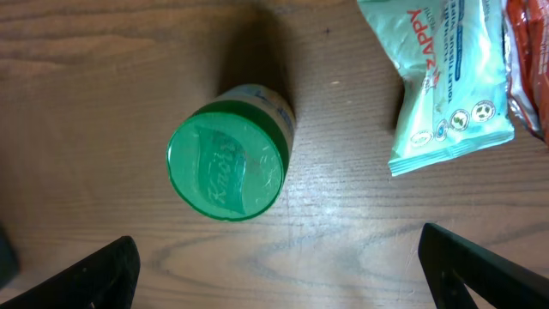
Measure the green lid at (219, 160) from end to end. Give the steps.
True span ≈ 6.2 cm
Opposite edges: (183, 123), (267, 208)
Span in the image = √((267 − 183)² + (208 − 123)²) = 120 px
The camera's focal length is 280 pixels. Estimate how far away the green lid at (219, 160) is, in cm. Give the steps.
Distance from the camera = focal length × true span ÷ span in the image = 280 × 6.2 ÷ 120 = 14.5 cm
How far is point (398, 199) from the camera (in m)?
0.230
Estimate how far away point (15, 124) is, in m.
0.259
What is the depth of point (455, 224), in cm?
23.1
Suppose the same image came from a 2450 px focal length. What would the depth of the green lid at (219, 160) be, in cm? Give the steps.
Distance from the camera = focal length × true span ÷ span in the image = 2450 × 6.2 ÷ 120 = 126.6 cm
